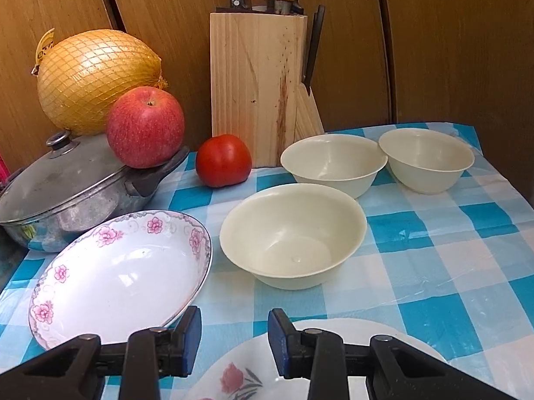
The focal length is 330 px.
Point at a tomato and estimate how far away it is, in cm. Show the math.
Position in the image: (224, 158)
Edge pixels: (195, 166), (250, 155)
Span in the image = sqrt((250 - 195)^2 + (166 - 155)^2) = 56 px
Real span: about 7.0 cm
Depth = focal length * real span / span in the image = 330 * 7.0 / 56 = 41.2 cm
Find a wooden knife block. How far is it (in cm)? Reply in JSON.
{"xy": [262, 102], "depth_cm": 37.9}
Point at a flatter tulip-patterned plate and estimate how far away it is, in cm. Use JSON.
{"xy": [129, 276], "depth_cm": 31.6}
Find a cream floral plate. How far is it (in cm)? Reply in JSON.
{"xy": [245, 375], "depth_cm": 19.3}
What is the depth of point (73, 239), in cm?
34.6
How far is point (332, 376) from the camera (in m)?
0.070
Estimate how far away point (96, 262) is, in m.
0.332
